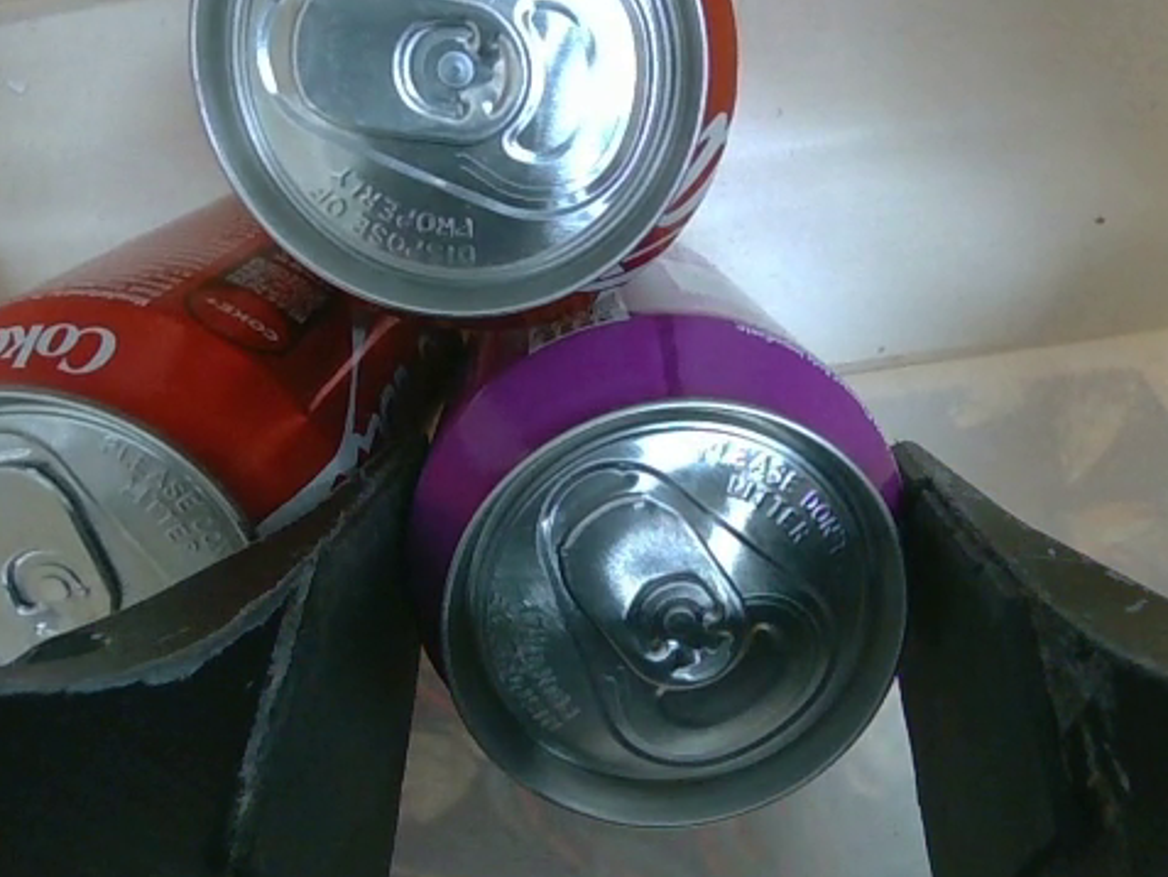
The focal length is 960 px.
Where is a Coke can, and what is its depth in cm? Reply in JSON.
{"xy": [466, 20], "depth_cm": 9.9}
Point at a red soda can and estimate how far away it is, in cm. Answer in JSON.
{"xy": [128, 420], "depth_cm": 10.0}
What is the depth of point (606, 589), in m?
0.106
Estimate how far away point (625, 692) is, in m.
0.109
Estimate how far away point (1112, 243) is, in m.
0.234
